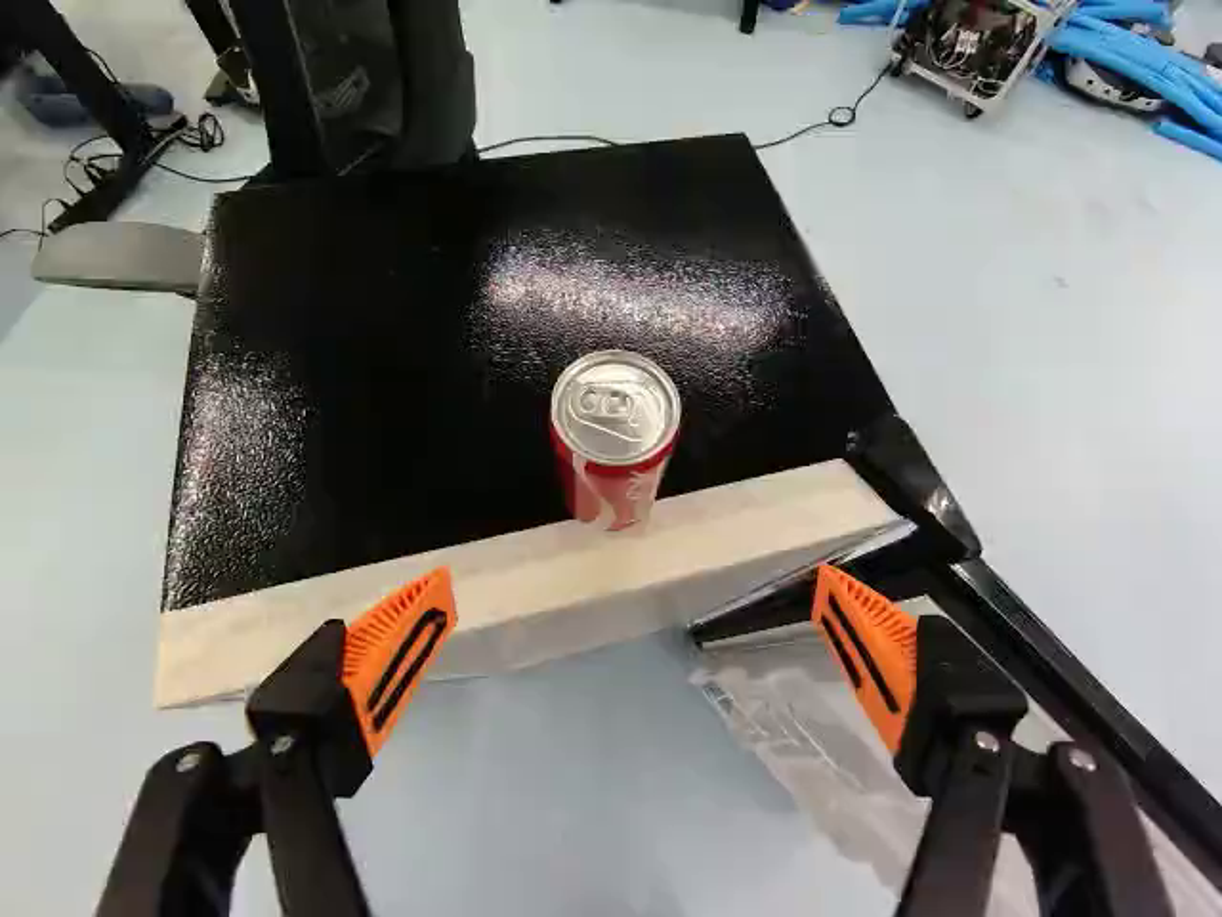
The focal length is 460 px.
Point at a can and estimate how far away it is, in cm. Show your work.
Pixel: (613, 400)
Edges: (550, 425), (672, 452)
Size in pixels = √((672 − 550)² + (452 − 425)²) = 125 px
Real size ≈ 5.2 cm
Depth = focal length × real size / size in pixels = 460 × 5.2 / 125 = 19.1 cm
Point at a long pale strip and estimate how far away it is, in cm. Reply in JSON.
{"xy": [545, 593], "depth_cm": 26.5}
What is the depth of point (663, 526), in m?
0.283
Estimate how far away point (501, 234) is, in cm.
37.1
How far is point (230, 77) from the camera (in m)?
1.545
